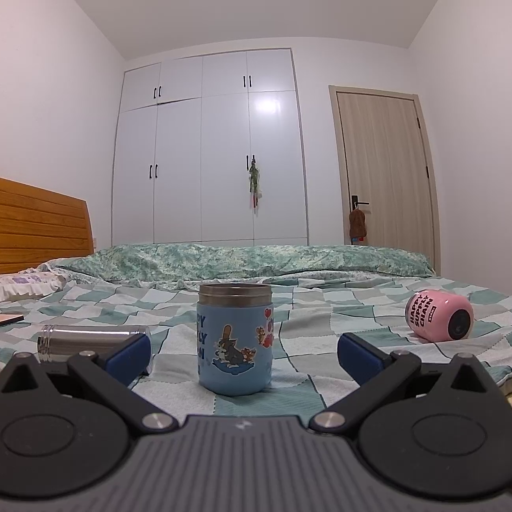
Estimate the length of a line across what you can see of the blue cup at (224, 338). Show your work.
Actual size ≈ 7.7 cm
Edge pixels: (197, 339), (273, 338)
Size in pixels = √((273 - 197)² + (339 - 338)²) = 76 px
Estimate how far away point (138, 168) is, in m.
2.42
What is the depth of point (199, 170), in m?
2.37
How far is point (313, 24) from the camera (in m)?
2.04
